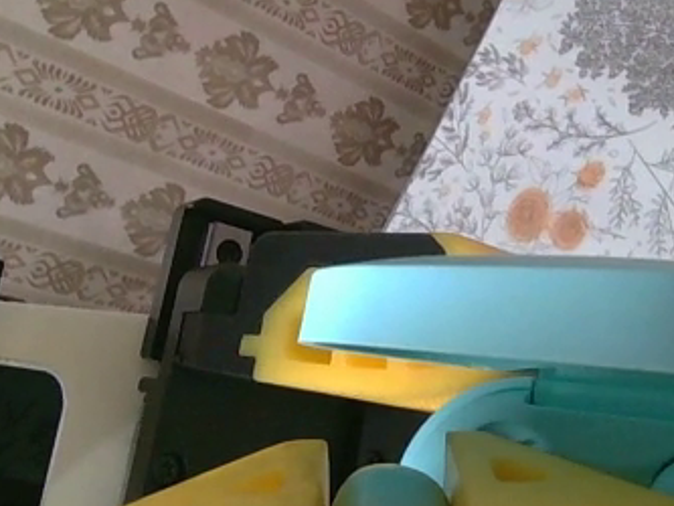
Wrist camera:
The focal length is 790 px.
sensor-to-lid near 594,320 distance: 0.06 meters
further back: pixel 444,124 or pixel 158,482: pixel 444,124
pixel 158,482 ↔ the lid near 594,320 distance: 0.10 meters
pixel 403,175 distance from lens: 0.77 meters
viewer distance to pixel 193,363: 0.14 meters
